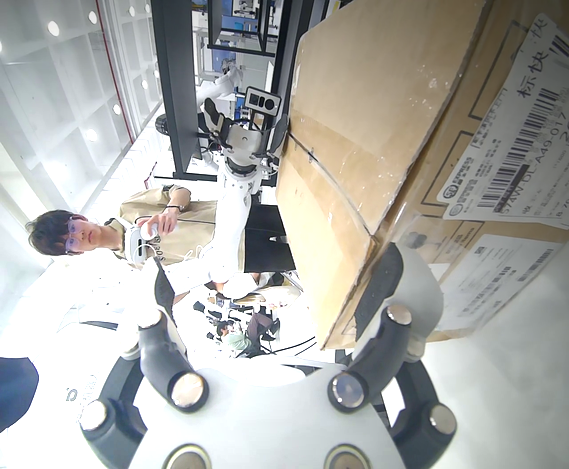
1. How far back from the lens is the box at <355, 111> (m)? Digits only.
0.138
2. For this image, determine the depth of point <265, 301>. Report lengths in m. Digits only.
1.739
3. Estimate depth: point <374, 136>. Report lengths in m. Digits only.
0.118
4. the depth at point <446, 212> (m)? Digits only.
0.110
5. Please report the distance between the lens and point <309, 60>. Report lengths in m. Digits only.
0.232
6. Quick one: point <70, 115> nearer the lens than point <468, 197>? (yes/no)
No.
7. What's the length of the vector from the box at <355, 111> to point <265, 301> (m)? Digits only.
1.721
